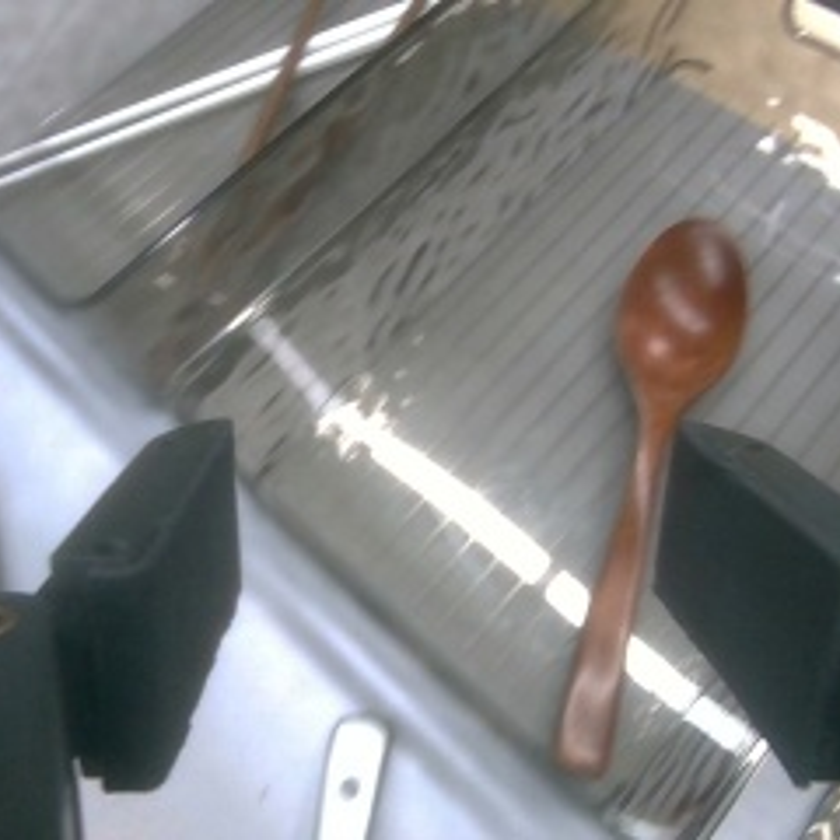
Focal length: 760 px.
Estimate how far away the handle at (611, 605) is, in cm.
22.8
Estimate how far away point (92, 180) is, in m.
0.316
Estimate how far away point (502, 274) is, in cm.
28.2
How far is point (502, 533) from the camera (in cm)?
24.6
